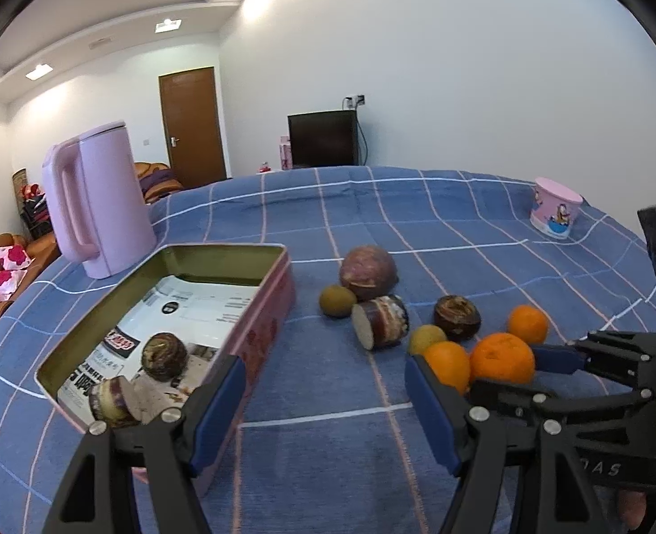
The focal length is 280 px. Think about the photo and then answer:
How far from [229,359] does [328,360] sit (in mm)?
91

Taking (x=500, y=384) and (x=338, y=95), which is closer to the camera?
(x=500, y=384)

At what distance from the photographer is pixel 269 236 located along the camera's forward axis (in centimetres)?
36.0

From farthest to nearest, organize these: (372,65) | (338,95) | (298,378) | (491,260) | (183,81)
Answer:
(183,81)
(338,95)
(372,65)
(491,260)
(298,378)

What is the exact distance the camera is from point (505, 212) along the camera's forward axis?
420 mm

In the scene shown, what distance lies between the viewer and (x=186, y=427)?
0.204ft

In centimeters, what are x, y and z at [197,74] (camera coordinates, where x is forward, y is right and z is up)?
(303.9, -192.3, 295.9)

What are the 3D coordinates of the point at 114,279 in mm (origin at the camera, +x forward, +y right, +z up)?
(295, -294, -11)

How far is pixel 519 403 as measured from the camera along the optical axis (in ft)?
0.322

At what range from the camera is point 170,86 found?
9.446 feet

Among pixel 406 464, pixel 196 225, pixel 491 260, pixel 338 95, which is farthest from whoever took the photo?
pixel 338 95

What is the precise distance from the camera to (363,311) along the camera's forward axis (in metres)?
0.177

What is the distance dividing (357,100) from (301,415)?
1823mm

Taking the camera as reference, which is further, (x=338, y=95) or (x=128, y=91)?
(x=128, y=91)

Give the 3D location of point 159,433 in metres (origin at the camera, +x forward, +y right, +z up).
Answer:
(0.056, -0.048, -0.046)

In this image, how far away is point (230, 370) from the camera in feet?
0.309

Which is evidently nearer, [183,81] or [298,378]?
[298,378]

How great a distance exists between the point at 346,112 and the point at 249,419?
1.681m

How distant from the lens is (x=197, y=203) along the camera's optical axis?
1.352 feet

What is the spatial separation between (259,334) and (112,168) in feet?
1.048

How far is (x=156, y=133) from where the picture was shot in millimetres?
3052

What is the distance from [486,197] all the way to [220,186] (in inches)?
18.20

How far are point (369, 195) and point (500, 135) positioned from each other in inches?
39.49
